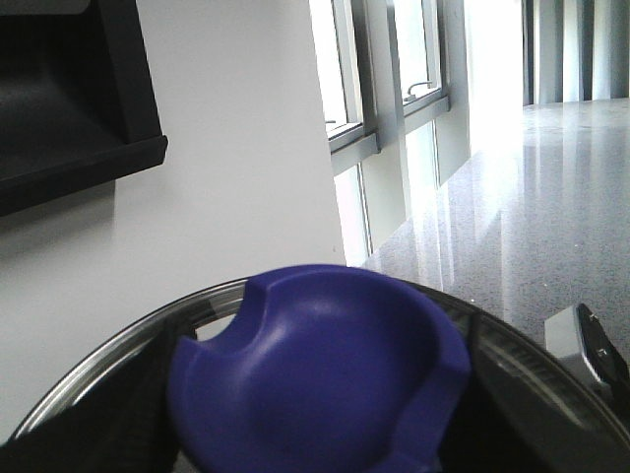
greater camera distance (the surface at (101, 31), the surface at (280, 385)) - the surface at (101, 31)
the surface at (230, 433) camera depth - 8.3 centimeters
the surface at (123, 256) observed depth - 46.2 centimeters
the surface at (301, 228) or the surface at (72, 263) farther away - the surface at (301, 228)
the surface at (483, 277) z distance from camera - 77.0 centimeters
